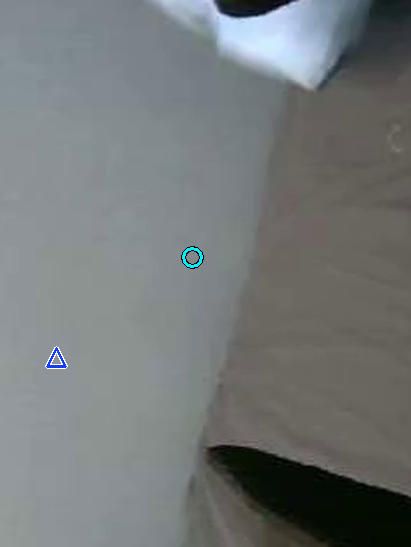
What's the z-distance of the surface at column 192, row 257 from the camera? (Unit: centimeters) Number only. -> 75.9
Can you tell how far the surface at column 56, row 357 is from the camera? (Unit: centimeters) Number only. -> 75.8
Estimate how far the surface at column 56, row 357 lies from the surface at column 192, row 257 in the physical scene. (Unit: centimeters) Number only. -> 19.1
